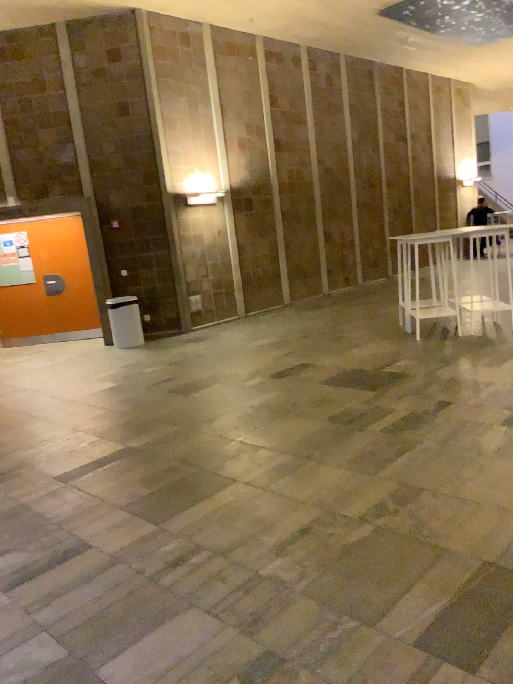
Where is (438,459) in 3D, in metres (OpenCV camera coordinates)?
(1.06, 0.73, 3.30)

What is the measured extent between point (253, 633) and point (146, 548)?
85 cm

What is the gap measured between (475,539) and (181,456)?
77.9 inches

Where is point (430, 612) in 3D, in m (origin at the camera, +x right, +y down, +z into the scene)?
(0.64, 1.01, 2.07)

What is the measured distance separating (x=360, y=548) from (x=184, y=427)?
2130 millimetres

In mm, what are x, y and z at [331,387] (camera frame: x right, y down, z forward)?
(659, 459, 4926)

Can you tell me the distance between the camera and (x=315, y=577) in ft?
7.72

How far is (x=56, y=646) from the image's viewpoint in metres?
2.14

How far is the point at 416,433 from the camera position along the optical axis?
147 inches

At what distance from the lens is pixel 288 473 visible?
133 inches

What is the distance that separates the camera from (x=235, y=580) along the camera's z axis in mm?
2408

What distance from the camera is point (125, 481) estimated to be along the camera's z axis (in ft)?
11.6

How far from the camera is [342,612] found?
6.98ft

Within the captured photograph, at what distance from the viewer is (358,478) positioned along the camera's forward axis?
3.20m

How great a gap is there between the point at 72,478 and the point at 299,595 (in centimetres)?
197

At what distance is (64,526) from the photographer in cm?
305
